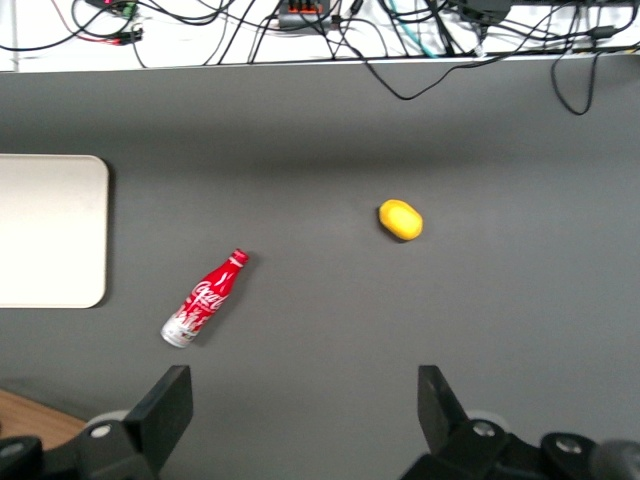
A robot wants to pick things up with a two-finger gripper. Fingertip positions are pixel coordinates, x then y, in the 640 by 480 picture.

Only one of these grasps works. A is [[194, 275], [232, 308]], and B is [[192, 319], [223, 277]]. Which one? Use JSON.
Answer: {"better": "A", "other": "too_narrow"}

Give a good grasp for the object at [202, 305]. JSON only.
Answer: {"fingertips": [[193, 283], [225, 309]]}

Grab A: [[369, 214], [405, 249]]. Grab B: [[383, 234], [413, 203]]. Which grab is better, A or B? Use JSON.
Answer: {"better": "B", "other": "slips"}

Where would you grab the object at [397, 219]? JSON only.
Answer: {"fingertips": [[385, 234], [412, 205]]}

